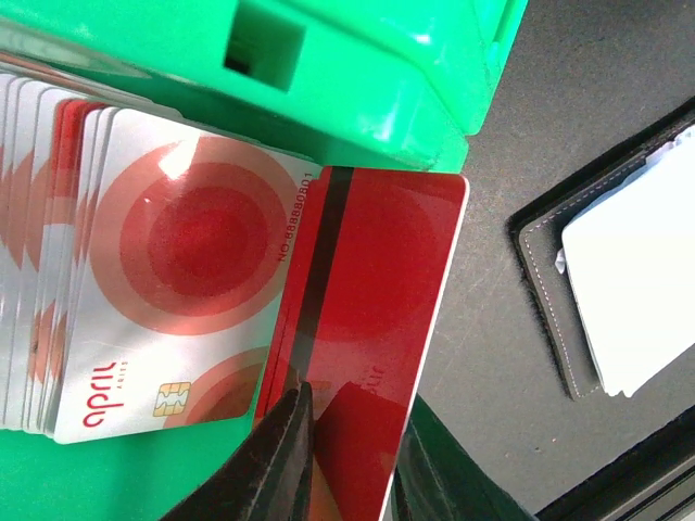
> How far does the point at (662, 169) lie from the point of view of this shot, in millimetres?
Roughly 156 mm.
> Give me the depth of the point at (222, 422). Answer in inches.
Roughly 4.8 in.
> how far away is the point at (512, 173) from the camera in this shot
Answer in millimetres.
Roughly 149 mm.
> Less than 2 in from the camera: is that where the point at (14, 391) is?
No.
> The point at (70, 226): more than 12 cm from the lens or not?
No.
